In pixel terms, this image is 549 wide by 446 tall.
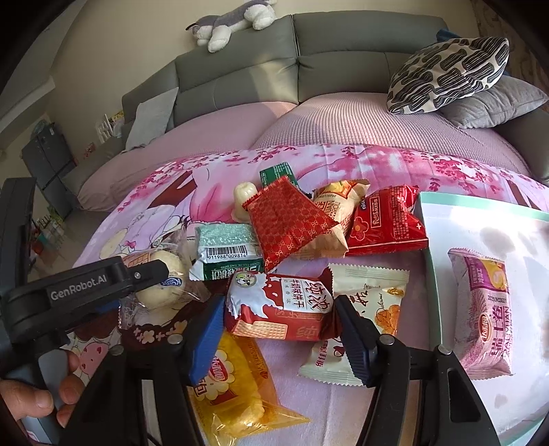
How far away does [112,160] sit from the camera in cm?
101.7

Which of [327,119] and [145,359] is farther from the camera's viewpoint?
[327,119]

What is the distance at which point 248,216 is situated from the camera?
0.236 m

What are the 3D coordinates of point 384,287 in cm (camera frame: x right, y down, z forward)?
(7.8, 3.3, 13.8)

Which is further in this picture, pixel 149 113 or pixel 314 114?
pixel 149 113

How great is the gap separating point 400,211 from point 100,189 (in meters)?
1.309

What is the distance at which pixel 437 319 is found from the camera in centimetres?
9.8

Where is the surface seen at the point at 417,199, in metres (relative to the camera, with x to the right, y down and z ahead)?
(0.130, -0.040, 0.164)

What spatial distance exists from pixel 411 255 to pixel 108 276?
0.223 meters

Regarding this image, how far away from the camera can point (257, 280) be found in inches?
4.73

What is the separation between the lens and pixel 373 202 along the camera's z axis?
16.6 centimetres

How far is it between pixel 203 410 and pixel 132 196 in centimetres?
44.1

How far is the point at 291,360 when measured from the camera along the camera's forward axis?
13.2 cm

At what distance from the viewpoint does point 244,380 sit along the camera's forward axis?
101mm

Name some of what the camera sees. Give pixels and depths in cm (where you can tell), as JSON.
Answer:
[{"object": "cartoon-print cloth", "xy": [343, 161], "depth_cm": 28.2}, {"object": "pale tray", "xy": [432, 249]}, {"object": "puffed tan bag", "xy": [340, 206], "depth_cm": 16.6}, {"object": "mauve packet", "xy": [482, 309]}]

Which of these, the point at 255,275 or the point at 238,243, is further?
the point at 238,243

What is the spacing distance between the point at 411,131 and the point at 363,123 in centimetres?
10.4

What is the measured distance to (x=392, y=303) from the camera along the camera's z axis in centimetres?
12.5
